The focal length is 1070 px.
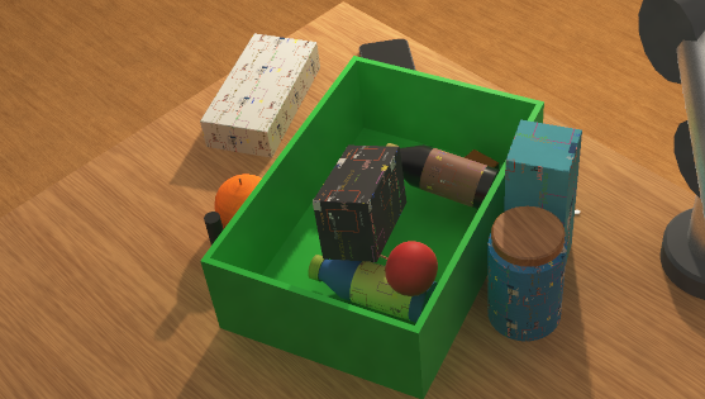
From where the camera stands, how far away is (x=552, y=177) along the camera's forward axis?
1.129 metres

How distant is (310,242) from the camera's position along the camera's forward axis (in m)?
1.328

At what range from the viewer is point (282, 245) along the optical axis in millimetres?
1329

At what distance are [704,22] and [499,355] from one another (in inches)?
16.50

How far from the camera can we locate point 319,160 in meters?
1.363

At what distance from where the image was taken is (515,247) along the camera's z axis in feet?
3.631

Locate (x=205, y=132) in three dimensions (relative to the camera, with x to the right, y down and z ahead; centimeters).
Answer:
(-19.9, -9.1, 145.1)

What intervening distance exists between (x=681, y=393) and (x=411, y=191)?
427mm

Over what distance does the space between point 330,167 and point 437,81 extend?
7.15 inches

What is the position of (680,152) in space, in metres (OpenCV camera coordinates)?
(0.352, -0.050, 1.137)

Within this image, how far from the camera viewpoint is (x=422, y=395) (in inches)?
45.27

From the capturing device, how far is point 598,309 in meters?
1.219

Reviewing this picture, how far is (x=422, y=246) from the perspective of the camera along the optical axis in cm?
116.3

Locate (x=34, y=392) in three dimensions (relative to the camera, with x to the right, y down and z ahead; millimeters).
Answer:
(-359, 217, 1210)

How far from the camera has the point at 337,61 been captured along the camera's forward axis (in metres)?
1.580
